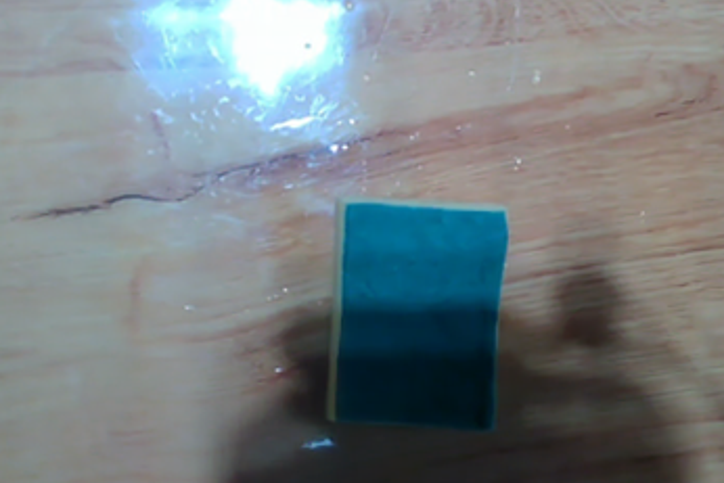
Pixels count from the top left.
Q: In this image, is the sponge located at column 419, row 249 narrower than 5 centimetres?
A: No.
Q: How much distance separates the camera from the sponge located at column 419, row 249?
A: 41.4 centimetres.
